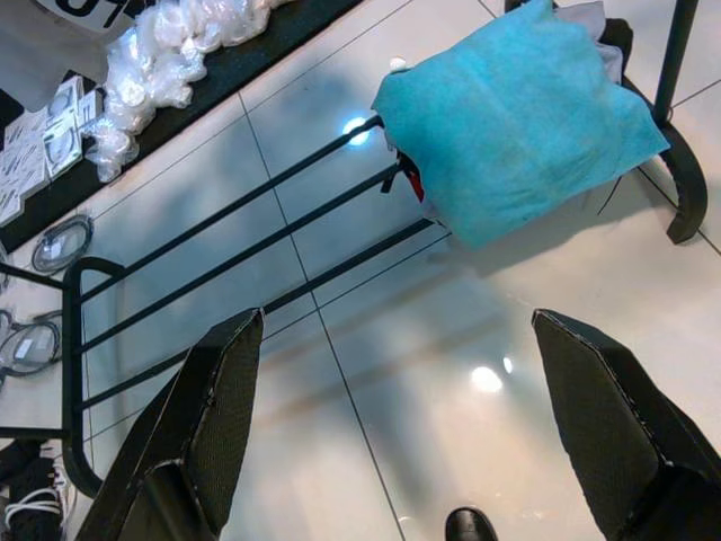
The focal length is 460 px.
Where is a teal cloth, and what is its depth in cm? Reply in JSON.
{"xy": [512, 121], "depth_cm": 57.5}
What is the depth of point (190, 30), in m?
1.131
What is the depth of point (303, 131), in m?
0.944
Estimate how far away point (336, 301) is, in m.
0.789
